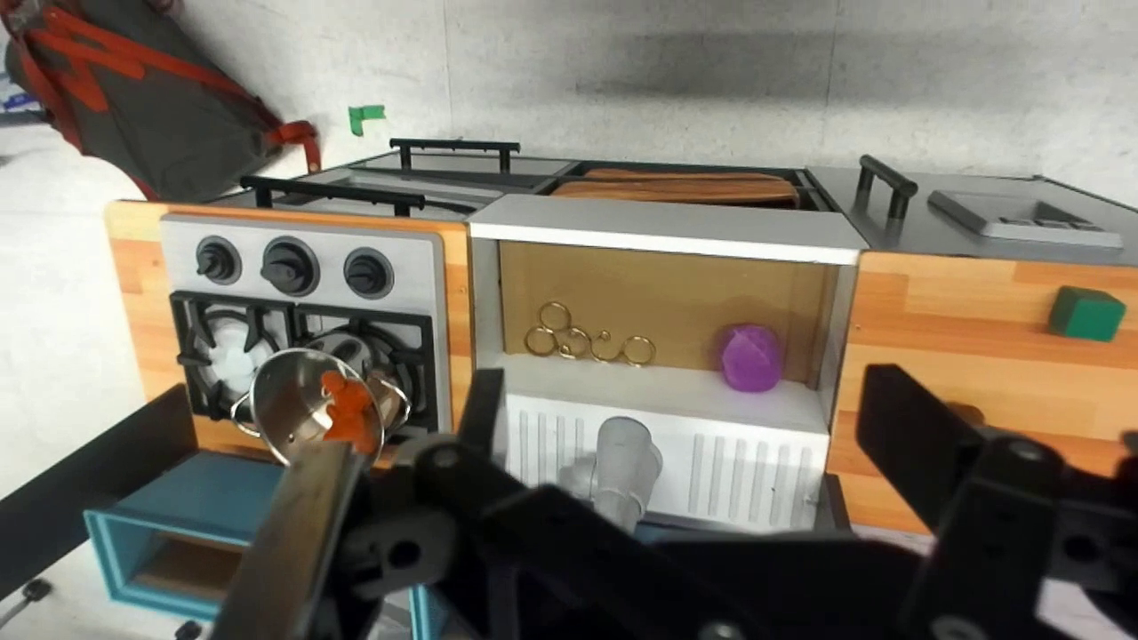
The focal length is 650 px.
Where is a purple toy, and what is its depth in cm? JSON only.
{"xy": [751, 357], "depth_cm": 62.0}
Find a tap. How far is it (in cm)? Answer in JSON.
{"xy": [625, 462], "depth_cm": 55.8}
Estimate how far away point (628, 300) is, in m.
0.67
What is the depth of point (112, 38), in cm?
102.4
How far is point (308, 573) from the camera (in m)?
0.09
